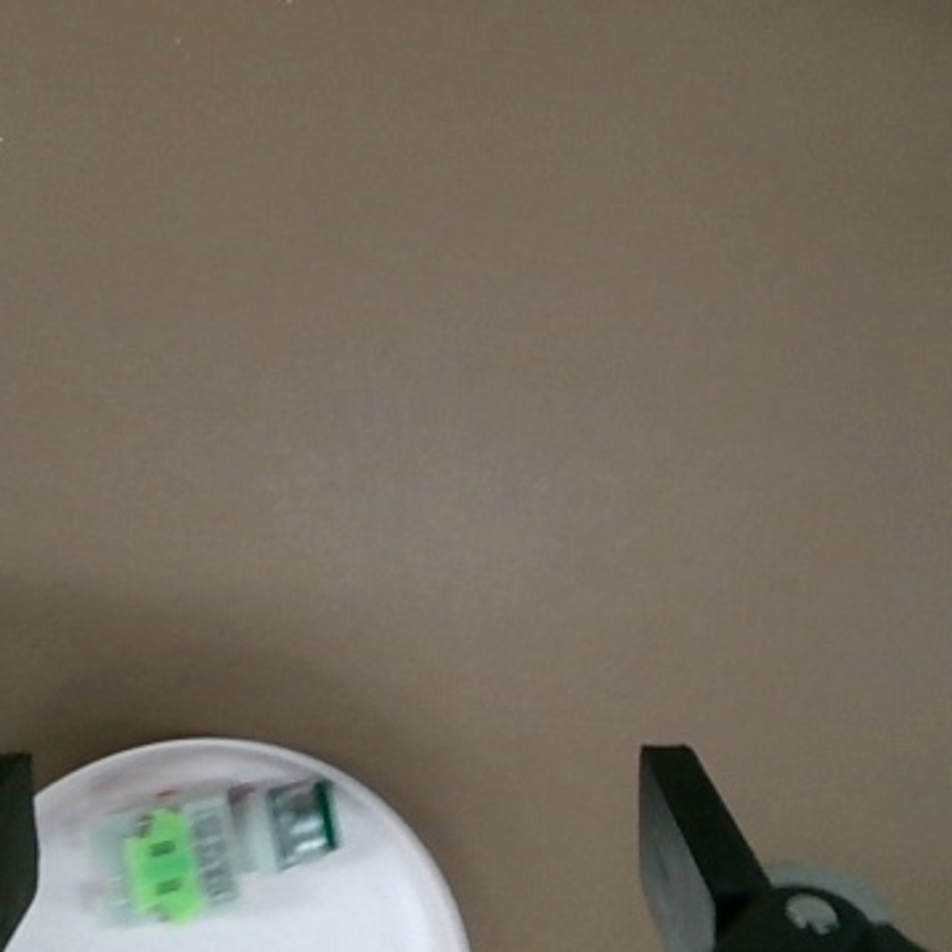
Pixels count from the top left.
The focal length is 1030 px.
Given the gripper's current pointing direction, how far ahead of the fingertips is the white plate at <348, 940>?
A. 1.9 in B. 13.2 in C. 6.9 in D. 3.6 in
C.
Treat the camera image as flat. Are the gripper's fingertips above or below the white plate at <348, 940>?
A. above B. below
A.
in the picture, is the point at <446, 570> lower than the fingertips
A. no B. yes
A.
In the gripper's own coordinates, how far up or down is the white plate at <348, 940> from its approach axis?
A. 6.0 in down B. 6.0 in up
A.
